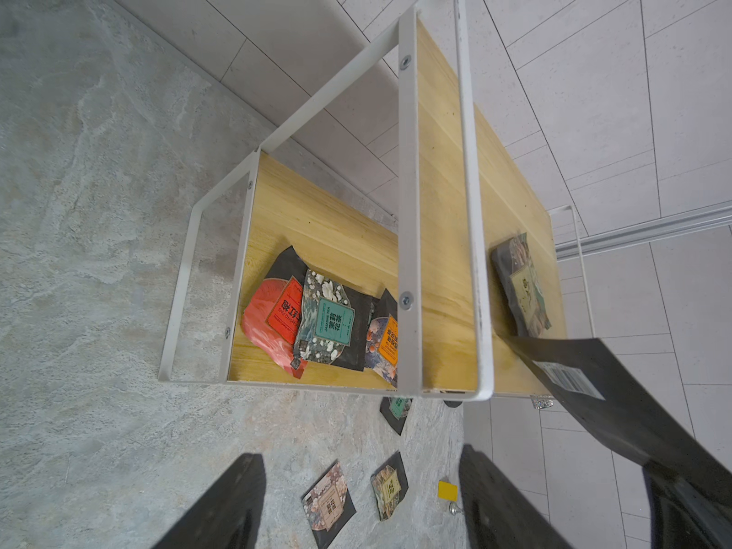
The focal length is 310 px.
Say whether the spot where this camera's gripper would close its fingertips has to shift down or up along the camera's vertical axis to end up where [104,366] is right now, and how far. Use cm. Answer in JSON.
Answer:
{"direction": "down", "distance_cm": 3.0}

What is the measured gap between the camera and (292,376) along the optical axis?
26.5 centimetres

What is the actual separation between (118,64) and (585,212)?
2.733 feet

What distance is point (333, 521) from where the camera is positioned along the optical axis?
447 millimetres

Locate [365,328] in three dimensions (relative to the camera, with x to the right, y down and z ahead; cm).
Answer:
(-0.1, 5.5, 32.8)

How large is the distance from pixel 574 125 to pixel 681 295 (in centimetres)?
43.7

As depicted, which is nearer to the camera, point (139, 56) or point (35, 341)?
point (35, 341)

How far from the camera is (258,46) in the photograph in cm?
43.7

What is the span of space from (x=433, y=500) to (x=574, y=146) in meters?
0.70

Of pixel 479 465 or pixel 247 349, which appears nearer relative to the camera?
pixel 479 465

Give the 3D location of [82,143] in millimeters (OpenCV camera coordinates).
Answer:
(-295, -128, 322)

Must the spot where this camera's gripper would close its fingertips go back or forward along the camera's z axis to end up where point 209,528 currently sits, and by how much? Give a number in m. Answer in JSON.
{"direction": "back", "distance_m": 0.032}

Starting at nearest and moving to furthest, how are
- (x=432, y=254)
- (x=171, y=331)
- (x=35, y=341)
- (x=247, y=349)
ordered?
1. (x=432, y=254)
2. (x=247, y=349)
3. (x=35, y=341)
4. (x=171, y=331)

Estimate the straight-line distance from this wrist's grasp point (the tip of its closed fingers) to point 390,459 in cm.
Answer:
54.1

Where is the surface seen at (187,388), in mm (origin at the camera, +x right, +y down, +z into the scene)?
(-205, 124, 347)

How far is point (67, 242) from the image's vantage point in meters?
0.30

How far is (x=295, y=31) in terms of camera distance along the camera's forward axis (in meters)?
0.43

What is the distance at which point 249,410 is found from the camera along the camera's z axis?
392 millimetres

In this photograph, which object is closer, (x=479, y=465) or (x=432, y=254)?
(x=479, y=465)

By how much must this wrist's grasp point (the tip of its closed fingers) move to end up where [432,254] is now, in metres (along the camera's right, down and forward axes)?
(0.031, -0.063, 0.050)

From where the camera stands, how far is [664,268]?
2.192 feet

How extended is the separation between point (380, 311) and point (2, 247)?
1.151 ft

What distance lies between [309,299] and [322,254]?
55 millimetres

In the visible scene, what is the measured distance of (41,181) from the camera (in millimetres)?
293

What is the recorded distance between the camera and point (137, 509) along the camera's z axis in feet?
0.96

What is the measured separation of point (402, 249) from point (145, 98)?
41.3cm

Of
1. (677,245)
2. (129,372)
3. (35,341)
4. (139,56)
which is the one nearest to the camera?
(35,341)
